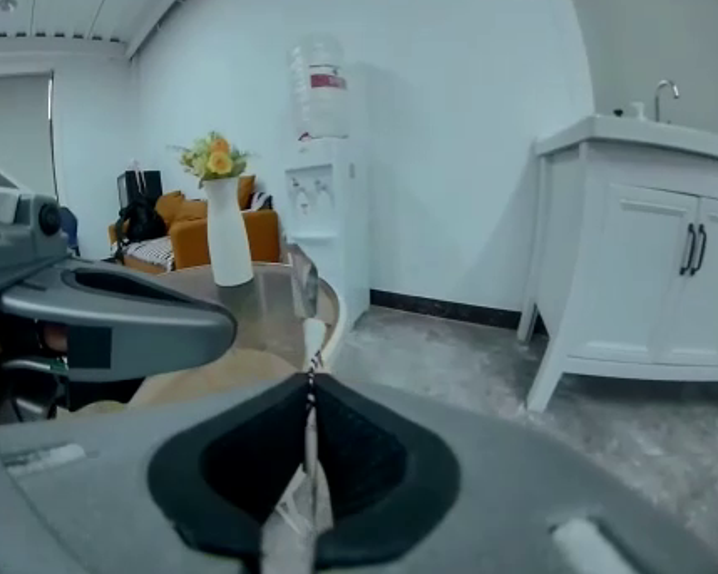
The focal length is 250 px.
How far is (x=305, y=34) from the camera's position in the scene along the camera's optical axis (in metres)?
0.968

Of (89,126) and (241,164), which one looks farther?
(89,126)

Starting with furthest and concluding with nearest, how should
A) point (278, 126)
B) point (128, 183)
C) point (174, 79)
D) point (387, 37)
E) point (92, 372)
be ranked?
1. point (128, 183)
2. point (174, 79)
3. point (278, 126)
4. point (387, 37)
5. point (92, 372)

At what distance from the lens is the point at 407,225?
1180mm

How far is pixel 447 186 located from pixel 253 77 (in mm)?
1416

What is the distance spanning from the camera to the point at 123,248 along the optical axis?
1.497 meters

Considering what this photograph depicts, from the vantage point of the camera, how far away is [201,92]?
4.724 feet

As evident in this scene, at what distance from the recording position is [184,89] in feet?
4.943

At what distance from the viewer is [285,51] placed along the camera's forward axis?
3.455 feet

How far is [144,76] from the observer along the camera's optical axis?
5.688ft

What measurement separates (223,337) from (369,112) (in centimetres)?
126.6

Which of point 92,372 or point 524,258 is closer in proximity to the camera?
point 92,372

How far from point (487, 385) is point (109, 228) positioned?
3.004m

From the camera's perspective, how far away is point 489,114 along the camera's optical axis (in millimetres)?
847

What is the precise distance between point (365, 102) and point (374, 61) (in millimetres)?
213

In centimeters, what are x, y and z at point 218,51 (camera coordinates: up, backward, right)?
(179.2, -122.0, -101.3)

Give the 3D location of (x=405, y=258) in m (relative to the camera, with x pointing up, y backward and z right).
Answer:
(0.136, -1.245, 0.232)

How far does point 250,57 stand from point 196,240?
131.1cm

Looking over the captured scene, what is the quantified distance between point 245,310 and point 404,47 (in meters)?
1.263

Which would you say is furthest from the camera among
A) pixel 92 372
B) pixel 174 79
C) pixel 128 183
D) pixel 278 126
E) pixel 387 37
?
pixel 128 183

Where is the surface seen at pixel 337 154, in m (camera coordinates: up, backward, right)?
(0.513, -0.896, -0.073)

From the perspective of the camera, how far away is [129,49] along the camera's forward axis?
1.436 meters

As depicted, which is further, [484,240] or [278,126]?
[278,126]
